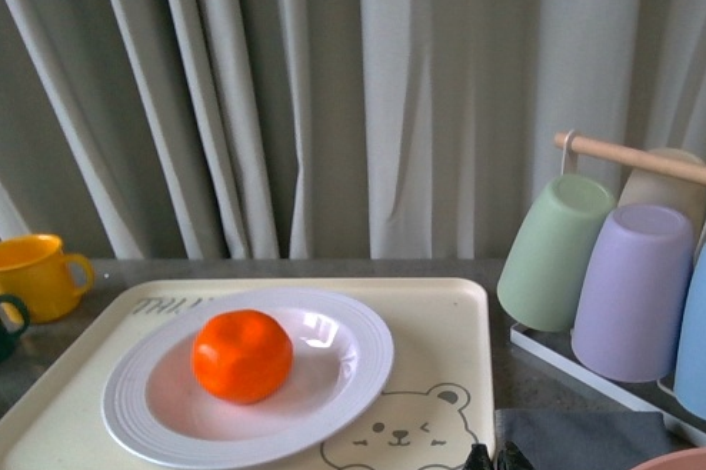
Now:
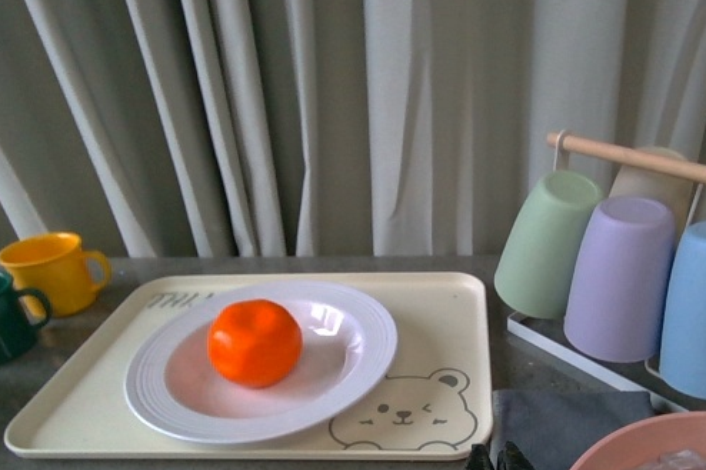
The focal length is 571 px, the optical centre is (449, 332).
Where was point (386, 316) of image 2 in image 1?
[382, 327]
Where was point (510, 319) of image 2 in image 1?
[514, 329]
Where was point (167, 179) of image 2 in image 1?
[155, 178]
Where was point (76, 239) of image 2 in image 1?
[57, 241]
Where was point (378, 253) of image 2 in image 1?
[375, 256]
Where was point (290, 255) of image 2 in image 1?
[284, 257]
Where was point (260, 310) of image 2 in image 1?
[248, 322]
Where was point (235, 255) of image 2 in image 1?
[226, 257]
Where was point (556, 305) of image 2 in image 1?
[563, 317]
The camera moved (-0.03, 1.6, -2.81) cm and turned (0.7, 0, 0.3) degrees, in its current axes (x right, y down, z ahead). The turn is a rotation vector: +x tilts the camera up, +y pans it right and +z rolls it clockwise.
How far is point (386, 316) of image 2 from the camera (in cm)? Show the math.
Same point in image 1: (382, 327)
Lens distortion: small
Without the rotation = (382, 327) rotated by (-0.7, 0, -0.3) degrees = (382, 334)
Disparity in y = 334 − 316 = 18 px
Pixels from centre = 334 − 332 = 2 px
Depth = (focal length × move down − pixels from centre × move ahead) ÷ disparity = (571 × 1.6 − 2 × (-2.81)) ÷ 18 = (913.6 − (-5.62)) ÷ 18 = 919.22 ÷ 18 = 51.1 cm
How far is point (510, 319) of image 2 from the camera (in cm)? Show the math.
Same point in image 1: (514, 329)
Lens distortion: small
Without the rotation = (514, 329) rotated by (-0.7, 0, -0.3) degrees = (514, 336)
Disparity in y = 336 − 319 = 17 px
Pixels from centre = 336 − 332 = 4 px
Depth = (focal length × move down − pixels from centre × move ahead) ÷ disparity = (571 × 1.6 − 4 × (-2.81)) ÷ 17 = (913.6 − (-11.24)) ÷ 17 = 924.84 ÷ 17 = 54.4 cm
